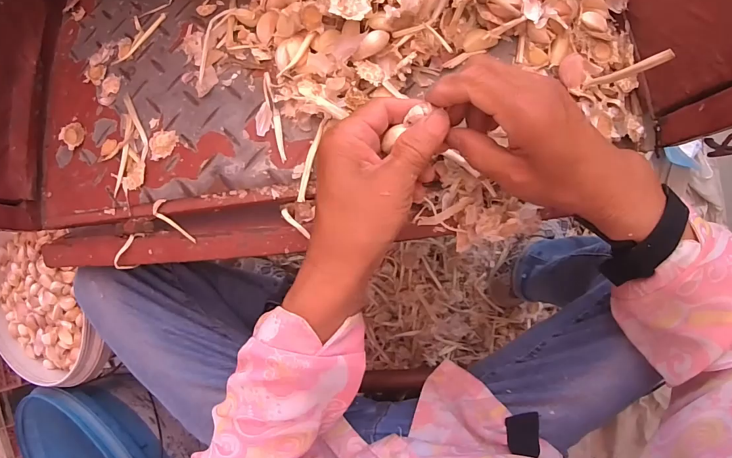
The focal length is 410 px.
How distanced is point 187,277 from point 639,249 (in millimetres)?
432

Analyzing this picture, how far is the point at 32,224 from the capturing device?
307 millimetres

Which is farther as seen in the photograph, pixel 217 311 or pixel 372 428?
pixel 217 311

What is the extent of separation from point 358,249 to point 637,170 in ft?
0.579

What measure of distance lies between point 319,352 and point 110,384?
0.501m

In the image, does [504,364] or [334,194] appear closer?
[334,194]

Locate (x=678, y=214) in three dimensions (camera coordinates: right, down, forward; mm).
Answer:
(198, -1, 199)

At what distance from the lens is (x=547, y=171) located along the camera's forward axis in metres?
0.204

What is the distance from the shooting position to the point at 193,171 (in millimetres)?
315

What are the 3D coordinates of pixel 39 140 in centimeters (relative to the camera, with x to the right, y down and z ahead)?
(-34.3, -8.0, 31.3)

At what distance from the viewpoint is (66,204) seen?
12.58 inches

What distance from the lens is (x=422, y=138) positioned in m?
0.226

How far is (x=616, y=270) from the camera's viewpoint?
230mm

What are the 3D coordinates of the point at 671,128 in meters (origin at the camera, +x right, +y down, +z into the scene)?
(0.247, -0.070, 0.249)

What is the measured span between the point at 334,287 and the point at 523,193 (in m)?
0.120

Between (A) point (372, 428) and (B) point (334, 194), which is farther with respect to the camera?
(A) point (372, 428)

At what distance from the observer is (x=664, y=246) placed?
0.649ft

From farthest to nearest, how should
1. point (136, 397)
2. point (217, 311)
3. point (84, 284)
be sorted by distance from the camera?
point (136, 397), point (217, 311), point (84, 284)

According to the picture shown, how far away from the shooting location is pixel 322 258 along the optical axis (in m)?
0.224

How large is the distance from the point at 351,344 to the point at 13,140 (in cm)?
37.5

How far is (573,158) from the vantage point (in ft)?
0.639

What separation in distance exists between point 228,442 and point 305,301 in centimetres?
12.6

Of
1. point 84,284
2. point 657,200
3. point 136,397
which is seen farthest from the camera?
point 136,397
